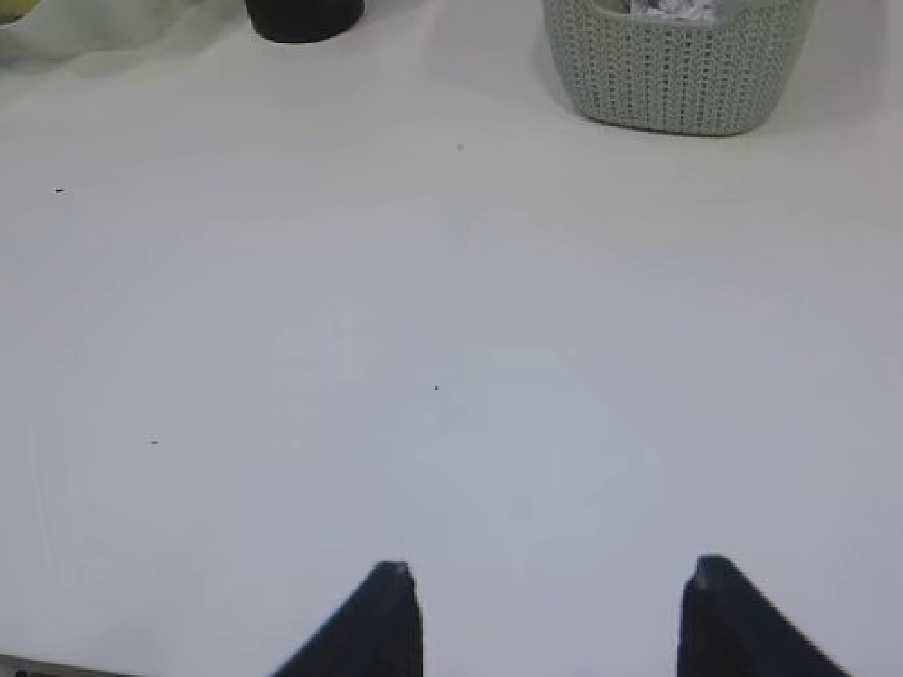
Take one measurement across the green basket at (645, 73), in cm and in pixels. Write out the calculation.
Physical size ≈ 13.0 cm
Edge pixels: (557, 67), (791, 67)
Size in the image = 791 - 557 = 234 px
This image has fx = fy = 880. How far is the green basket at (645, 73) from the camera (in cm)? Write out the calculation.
Depth = focal length * physical size / size in the image = 880 * 13.0 / 234 = 48.9 cm
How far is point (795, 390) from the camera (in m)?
0.397
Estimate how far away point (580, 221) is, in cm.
47.7
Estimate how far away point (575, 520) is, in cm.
36.3
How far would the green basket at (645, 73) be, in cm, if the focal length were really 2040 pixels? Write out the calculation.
Depth = focal length * physical size / size in the image = 2040 * 13.0 / 234 = 113.3 cm
